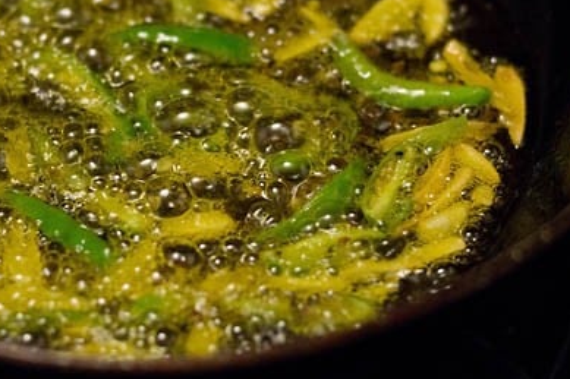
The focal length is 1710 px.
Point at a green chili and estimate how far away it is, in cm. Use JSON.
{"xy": [397, 84], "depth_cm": 44.6}
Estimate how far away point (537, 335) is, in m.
0.43
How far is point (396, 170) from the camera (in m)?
0.42
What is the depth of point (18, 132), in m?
0.43
